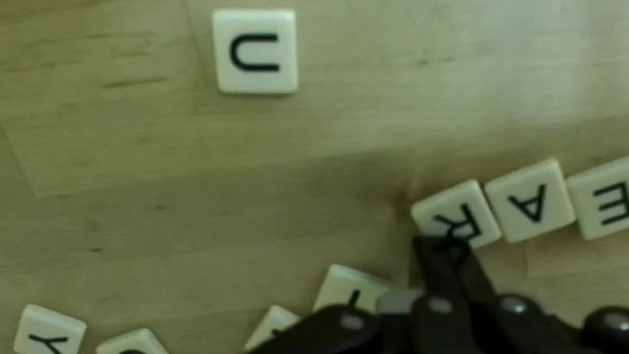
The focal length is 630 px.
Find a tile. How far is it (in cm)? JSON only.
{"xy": [526, 193], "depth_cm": 16.1}
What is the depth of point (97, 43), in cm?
14.9
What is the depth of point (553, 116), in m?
0.154
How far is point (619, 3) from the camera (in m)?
0.139
